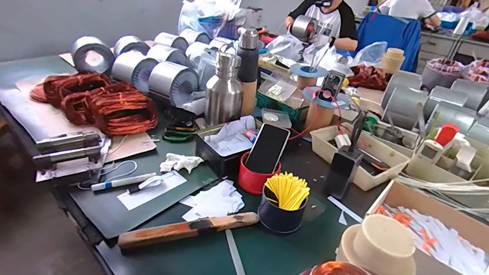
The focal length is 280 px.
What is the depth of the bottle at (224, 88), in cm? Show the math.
Edges: (224, 51), (221, 124)
Physical span ≈ 23.1 cm
Span in pixels = √((224 - 221)² + (124 - 51)²) = 73 px
Depth = focal length · physical span / span in pixels = 280 · 23.1 / 73 = 88.6 cm
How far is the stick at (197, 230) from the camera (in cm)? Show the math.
Edges: (117, 242), (258, 215)
Physical span ≈ 29.1 cm
Span in pixels = √((258 - 117)² + (242 - 215)²) = 144 px
Depth = focal length · physical span / span in pixels = 280 · 29.1 / 144 = 56.6 cm
